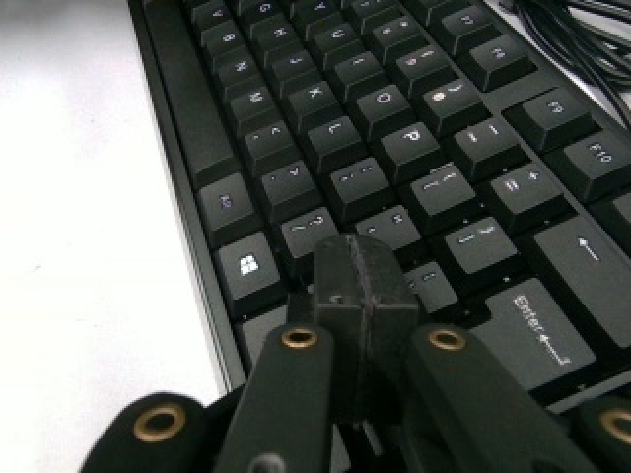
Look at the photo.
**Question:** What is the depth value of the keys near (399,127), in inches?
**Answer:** ~5.4 inches

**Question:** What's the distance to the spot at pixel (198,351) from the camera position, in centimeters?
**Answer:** ~12.6 centimeters

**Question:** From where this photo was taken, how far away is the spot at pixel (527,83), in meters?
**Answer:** ~0.135 meters

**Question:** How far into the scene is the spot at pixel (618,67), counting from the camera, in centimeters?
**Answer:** ~14.8 centimeters

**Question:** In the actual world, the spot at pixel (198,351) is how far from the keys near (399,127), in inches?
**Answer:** ~3.7 inches

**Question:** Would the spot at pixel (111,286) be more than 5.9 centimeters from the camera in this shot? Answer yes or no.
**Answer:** yes

